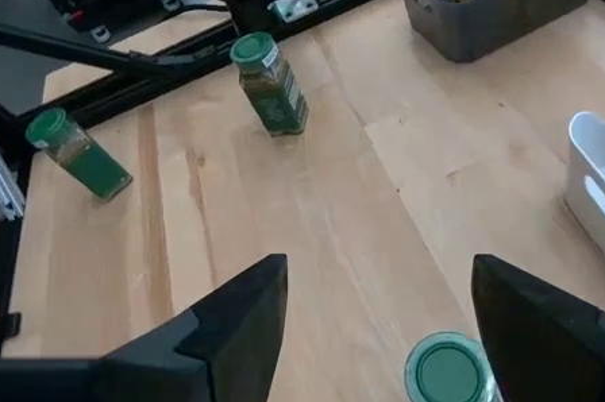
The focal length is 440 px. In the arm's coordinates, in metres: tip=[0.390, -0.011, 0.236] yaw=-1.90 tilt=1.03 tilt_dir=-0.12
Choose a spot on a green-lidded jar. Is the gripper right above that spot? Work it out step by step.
Green-lidded jar: pixel (447, 375)
Going straight down, the gripper lands at: (446, 388)
Gap right in the image ≈ 0.001 m
Gap up in the image ≈ 0.006 m
Image right, in the arm's axes = (cos(yaw), sin(yaw)) = (cos(-1.90), sin(-1.90)) = (-0.323, -0.946)
Image up, in the arm's axes = (-sin(yaw), cos(yaw)) = (0.946, -0.323)
Move = gap right × image right + gap up × image up = 0.001 × (-0.323, -0.946) + 0.006 × (0.946, -0.323) = (0.005, -0.003) m
New position = tip + move = (0.390, -0.011) + (0.005, -0.003) = (0.395, -0.014) m
Distance to move = √(0.005² + (-0.003)²) = 0.006 m
Lined up (within 0.02 m)? 0.006 < 0.02, so yes
